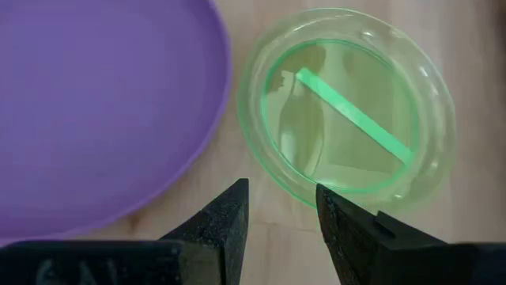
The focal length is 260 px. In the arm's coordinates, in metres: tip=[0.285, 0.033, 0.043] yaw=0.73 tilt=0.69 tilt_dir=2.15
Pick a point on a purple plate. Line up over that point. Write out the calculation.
Purple plate: pixel (115, 64)
Where the gripper would land: (260, 200)
Gap right in the picture ≈ -0.097 m
Gap up in the picture ≈ 0.085 m
Picture right, in the arm's axes = (cos(yaw), sin(yaw)) = (cos(0.73), sin(0.73)) = (0.745, 0.667)
Picture up, in the arm's axes = (-sin(yaw), cos(yaw)) = (-0.667, 0.745)
Move = gap right × picture right + gap up × picture up = -0.097 × (0.745, 0.667) + 0.085 × (-0.667, 0.745) = (-0.129, -0.001) m
Goal = tip + move = (0.285, 0.033) + (-0.129, -0.001) = (0.156, 0.032) m
Distance to move = √((-0.129)² + (-0.001)²) = 0.129 m
Lined up before moving (within 0.02 m)? 0.129 ≥ 0.02, so no
